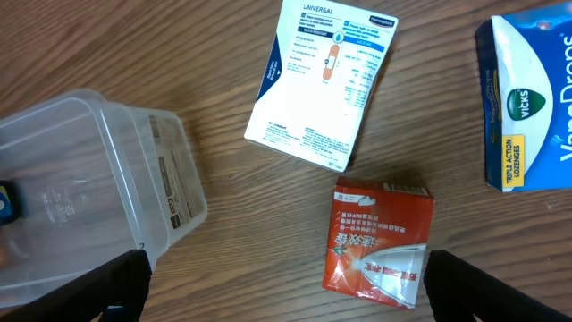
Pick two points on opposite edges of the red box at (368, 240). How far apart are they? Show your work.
True size ≈ 6.9 cm
Edge pixels: (329, 235), (424, 249)
Size in pixels = sqrt((424 - 329)^2 + (249 - 235)^2) = 96 px
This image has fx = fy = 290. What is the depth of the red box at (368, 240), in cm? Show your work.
Distance from the camera = focal length * true size / size in pixels = 290 * 6.9 / 96 = 20.8 cm
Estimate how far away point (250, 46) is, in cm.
25.3
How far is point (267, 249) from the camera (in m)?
0.274
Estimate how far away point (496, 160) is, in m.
0.197
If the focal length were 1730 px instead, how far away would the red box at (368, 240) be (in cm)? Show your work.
Distance from the camera = focal length * true size / size in pixels = 1730 * 6.9 / 96 = 124.3 cm
